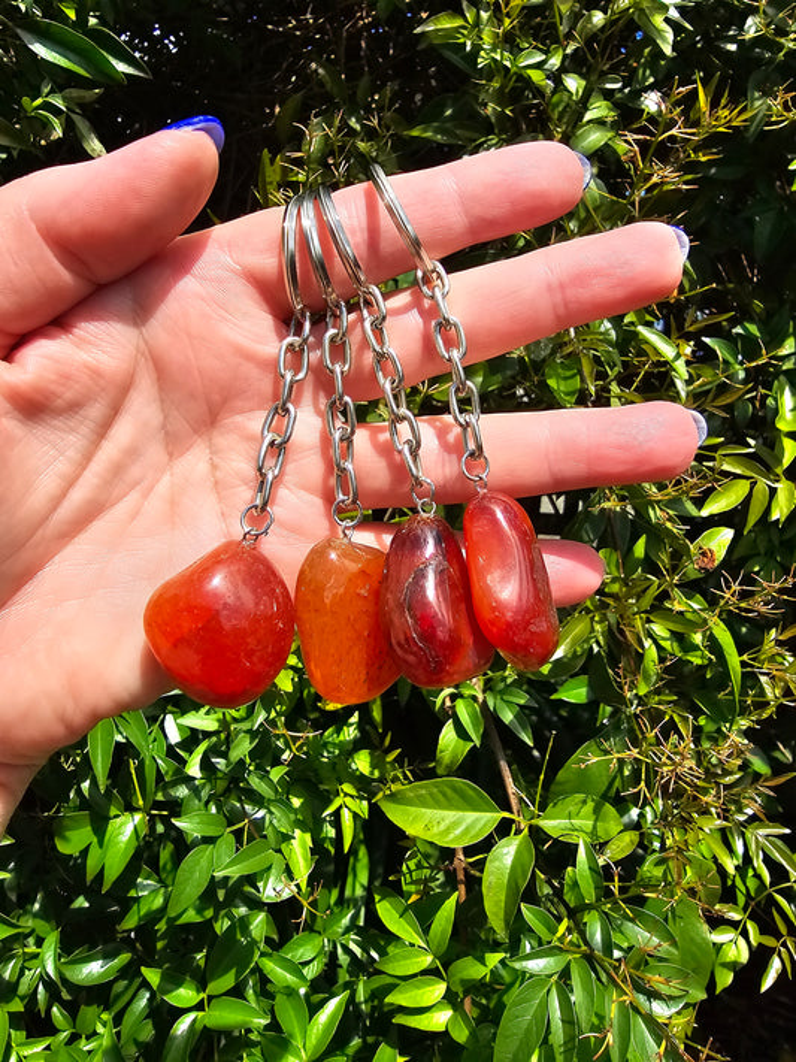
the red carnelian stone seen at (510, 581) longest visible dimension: 38 mm
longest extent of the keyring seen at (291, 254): 25 mm
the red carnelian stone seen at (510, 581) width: 16 mm
